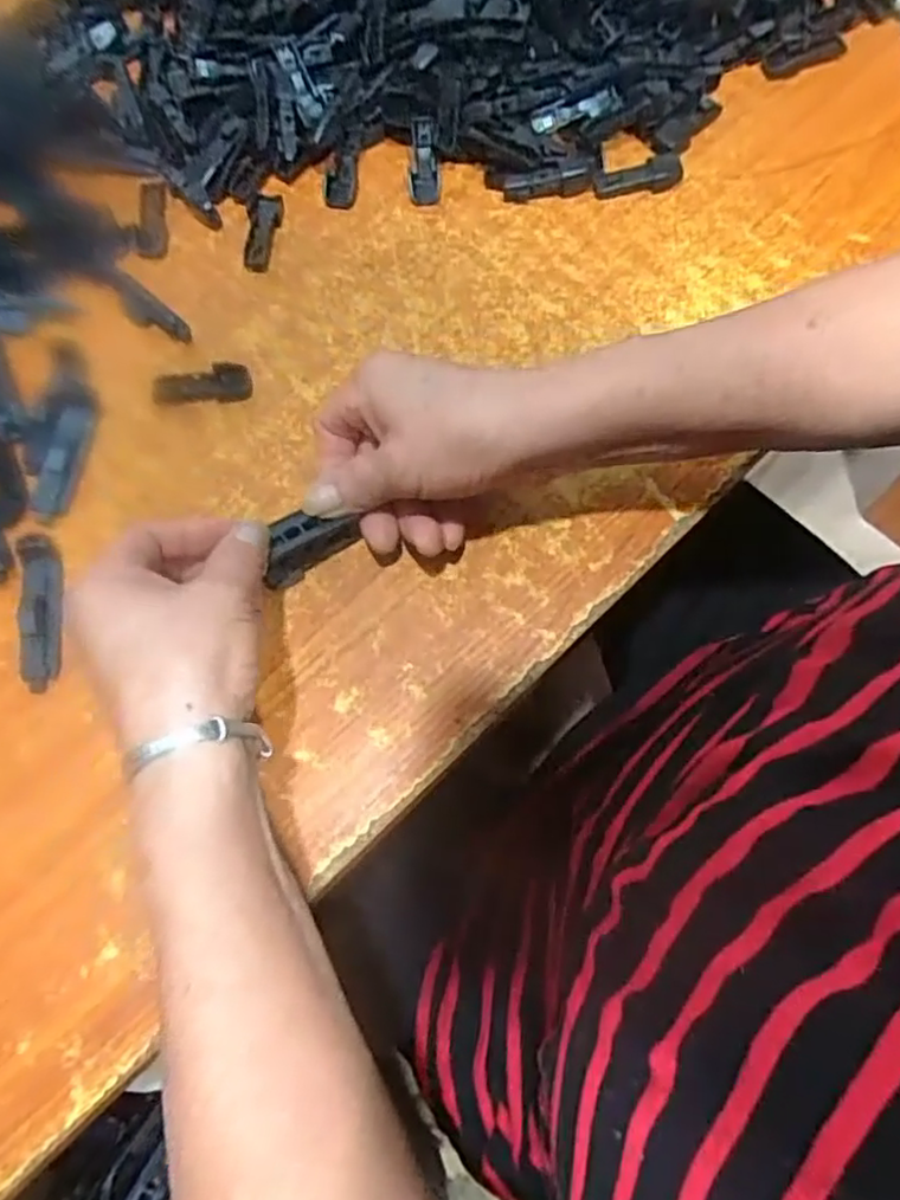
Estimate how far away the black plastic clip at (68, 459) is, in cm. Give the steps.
Edge pixels: (75, 397), (38, 518)
Physical size ≈ 6.5 cm
Size in the image = √((75 − 38)² + (518 − 397)²) = 127 px
Focal length ≈ 780 px
Distance from the camera = focal length × physical size ÷ size in the image = 780 × 6.5 ÷ 127 = 39.9 cm
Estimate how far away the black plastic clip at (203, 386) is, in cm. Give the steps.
Edge pixels: (152, 385), (253, 381)
Physical size ≈ 5.4 cm
Size in the image = √((253 − 152)² + (385 − 381)²) = 101 px
Distance from the camera = focal length × physical size ÷ size in the image = 780 × 5.4 ÷ 101 = 41.7 cm
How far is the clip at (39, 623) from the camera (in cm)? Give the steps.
Edge pixels: (39, 535), (41, 692)
Physical size ≈ 7.6 cm
Size in the image = √((41 − 39)² + (692 − 535)²) = 157 px
Distance from the camera = focal length × physical size ÷ size in the image = 780 × 7.6 ÷ 157 = 37.8 cm
